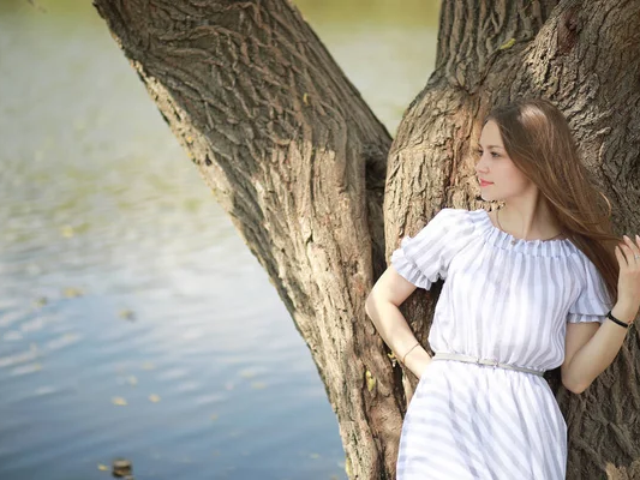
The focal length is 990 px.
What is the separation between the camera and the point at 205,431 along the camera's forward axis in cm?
589

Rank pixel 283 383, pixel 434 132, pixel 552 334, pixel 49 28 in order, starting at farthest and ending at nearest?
pixel 49 28 > pixel 283 383 > pixel 434 132 > pixel 552 334

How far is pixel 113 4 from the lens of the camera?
341cm

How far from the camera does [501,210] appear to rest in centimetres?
266

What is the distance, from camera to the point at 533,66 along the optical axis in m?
2.90

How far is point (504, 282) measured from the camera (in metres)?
2.55

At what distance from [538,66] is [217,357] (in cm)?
433

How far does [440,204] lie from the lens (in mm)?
2925

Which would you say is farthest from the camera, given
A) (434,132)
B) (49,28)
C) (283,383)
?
(49,28)

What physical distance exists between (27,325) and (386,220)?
16.0 feet

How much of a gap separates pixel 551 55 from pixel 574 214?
55 cm

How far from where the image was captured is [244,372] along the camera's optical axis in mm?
6611

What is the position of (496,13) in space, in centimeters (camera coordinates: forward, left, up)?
(322, -58, 74)

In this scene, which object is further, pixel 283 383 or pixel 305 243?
pixel 283 383

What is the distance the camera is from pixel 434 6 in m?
19.1

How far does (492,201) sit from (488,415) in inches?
24.9

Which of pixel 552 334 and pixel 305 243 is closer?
pixel 552 334

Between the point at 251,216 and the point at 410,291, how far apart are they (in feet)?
2.62

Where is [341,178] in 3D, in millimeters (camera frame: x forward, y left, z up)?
(3178, -70, 199)

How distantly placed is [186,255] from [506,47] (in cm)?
586

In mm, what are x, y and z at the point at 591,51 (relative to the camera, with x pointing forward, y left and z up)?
(2833, -779, 543)

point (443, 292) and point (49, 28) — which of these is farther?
point (49, 28)

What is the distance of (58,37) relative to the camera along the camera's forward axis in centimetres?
1754
